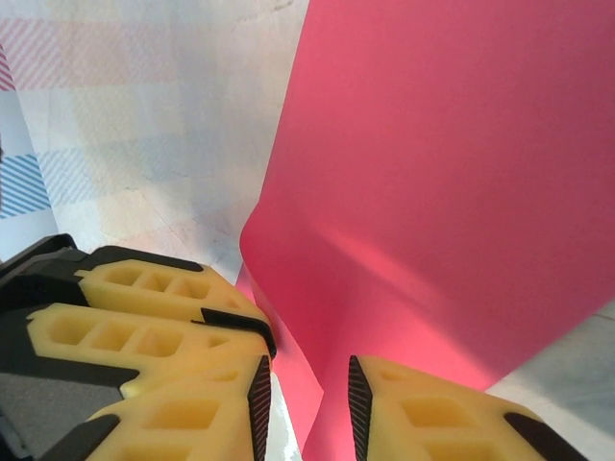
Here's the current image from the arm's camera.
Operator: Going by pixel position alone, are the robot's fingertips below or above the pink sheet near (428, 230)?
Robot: below
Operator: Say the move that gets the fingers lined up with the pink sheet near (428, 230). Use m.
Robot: right by 0.030, then up by 0.030
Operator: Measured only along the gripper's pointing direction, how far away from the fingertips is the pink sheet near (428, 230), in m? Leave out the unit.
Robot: 0.019
